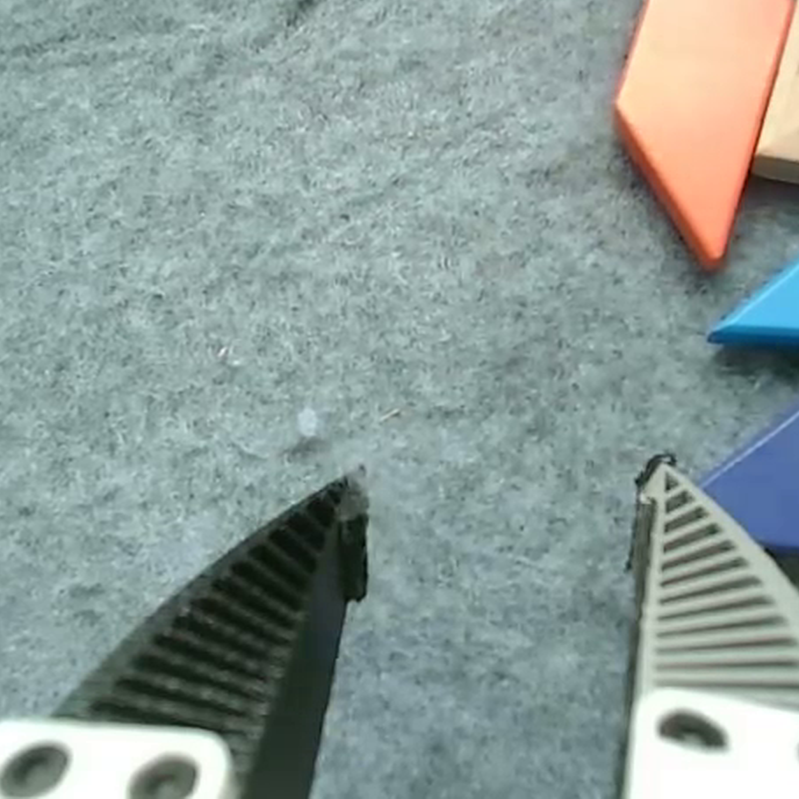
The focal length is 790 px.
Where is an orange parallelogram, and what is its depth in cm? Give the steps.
Position in the image: (698, 78)
Endpoints: (622, 81), (761, 119)
Span in the image = sqrt((761 - 622)**2 + (119 - 81)**2) = 144 px
True span ~ 2.5 cm
Depth = focal length * true span / span in the image = 790 * 2.5 / 144 = 13.7 cm
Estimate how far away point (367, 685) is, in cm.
14.7
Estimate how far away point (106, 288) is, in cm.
17.7
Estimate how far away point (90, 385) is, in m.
0.174
